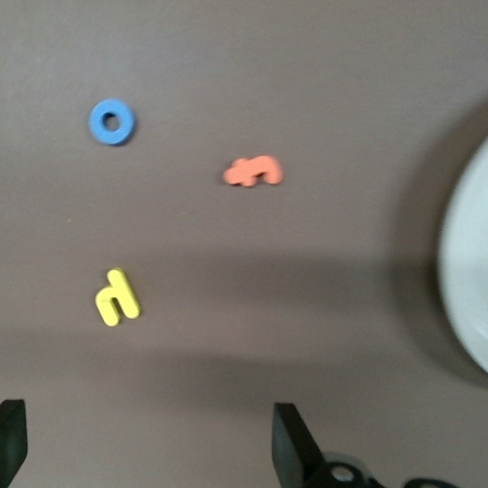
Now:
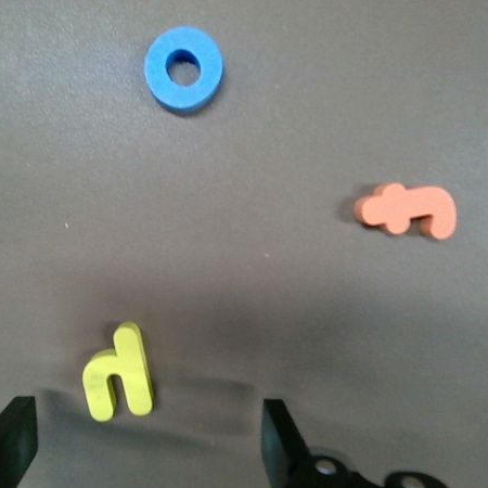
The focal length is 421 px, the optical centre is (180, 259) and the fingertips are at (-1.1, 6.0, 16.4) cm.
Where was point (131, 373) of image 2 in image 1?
[123, 295]
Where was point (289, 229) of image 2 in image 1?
[191, 196]
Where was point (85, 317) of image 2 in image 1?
[89, 270]
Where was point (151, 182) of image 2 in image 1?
[109, 186]
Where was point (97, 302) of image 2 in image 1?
[94, 260]
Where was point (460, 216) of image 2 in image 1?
[284, 168]
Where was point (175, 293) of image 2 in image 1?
[137, 245]
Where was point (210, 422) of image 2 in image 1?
[175, 315]
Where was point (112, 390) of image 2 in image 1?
[114, 307]
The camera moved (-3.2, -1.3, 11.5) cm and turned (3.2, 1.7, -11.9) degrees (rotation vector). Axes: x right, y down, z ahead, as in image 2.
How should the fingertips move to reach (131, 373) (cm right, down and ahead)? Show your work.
Match in image 1: (123, 295)
Lens distortion: small
With the camera's turn undone = (123, 295) rotated by (-3.2, -1.7, 11.9) degrees = (101, 305)
Parallax in y = 305 - 373 = -68 px
Pixels from centre = 305 - 259 = 46 px
Depth = (focal length * move down - pixels from centre * move ahead) / parallax = (421 * (-1.3) - 46 * 11.5) / (-68) = (-547.3 - 529) / (-68) = -1076.3 / (-68) = 15.8 cm
Right of the camera = (x - centre x) * depth / focal length = (131 - 180) * 15.8 / 421 = -1.8 cm
Down from the camera = (y - centre y) * depth / focal length = (373 - 259) * 15.8 / 421 = 4.3 cm
From the fingertips = (right, down, depth) - fingertips = (-1.8, 4.3, 15.8) - (-1.1, 6.0, 16.4) = (-0.7, -1.7, -0.6) cm
Is that point where the fingertips would close? maybe
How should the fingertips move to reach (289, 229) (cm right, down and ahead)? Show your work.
Match in image 1: (191, 196)
Lens distortion: small
With the camera's turn undone = (191, 196) rotated by (-3.2, -1.7, 11.9) degrees = (189, 222)
Parallax in x = 189 - 289 = -100 px
Pixels from centre = 189 - 180 = 9 px
Depth = (focal length * move right - pixels from centre * move ahead) / parallax = (421 * (-3.2) - 9 * 11.5) / (-100) = (-1347.2 - 103.5) / (-100) = -1450.7 / (-100) = 14.5 cm
Right of the camera = (x - centre x) * depth / focal length = (289 - 180) * 14.5 / 421 = 3.8 cm
Down from the camera = (y - centre y) * depth / focal length = (229 - 259) * 14.5 / 421 = -1.0 cm
From the fingertips = (right, down, depth) - fingertips = (3.8, -1.0, 14.5) - (-1.1, 6.0, 16.4) = (4.9, -7.0, -1.9) cm
Is that point where the fingertips would close? no
